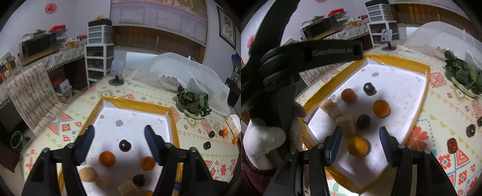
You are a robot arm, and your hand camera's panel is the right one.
Q: is the plum @ 363,121 further away than 400 millimetres from cam
Return a boolean.
A: False
Q: is the tan chunk @ 347,123 further away than 300 millimetres from cam
Return a boolean.
A: False
Q: is the yellow-orange fruit @ 357,146 further away than 230 millimetres from cam
Return a boolean.
A: False
Q: is the white foam tray @ 401,84 further away than 100 millimetres from cam
Return a boolean.
A: True
Q: is point 374,71 further away than 200 millimetres from cam
Return a boolean.
A: True
